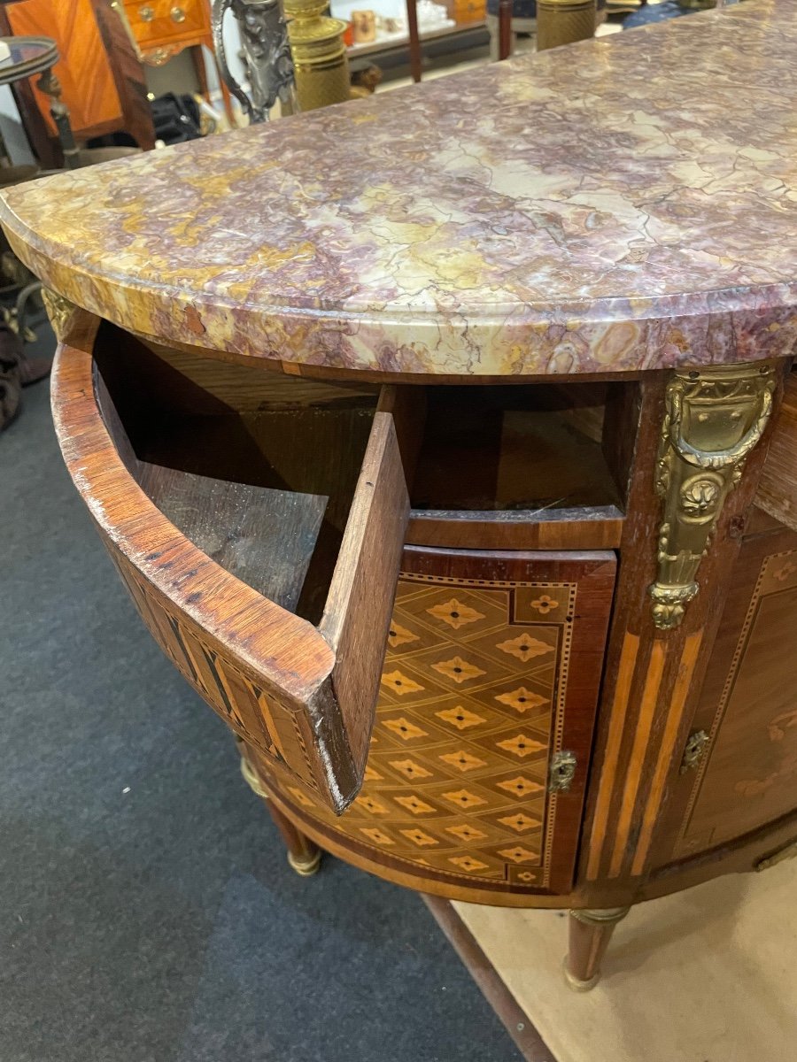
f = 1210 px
Q: Can you estimate how long the decorative bronze ornament @ 702,468 is (inches)?
A: 6.3 inches
Q: How much distance separates the camera from the tapered wooden leg @ 286,827 (inches)?
A: 49.1 inches
Q: How far does the tapered wooden leg @ 286,827 sit from the marquetry panel @ 478,727 (inches)?
A: 15.8 inches
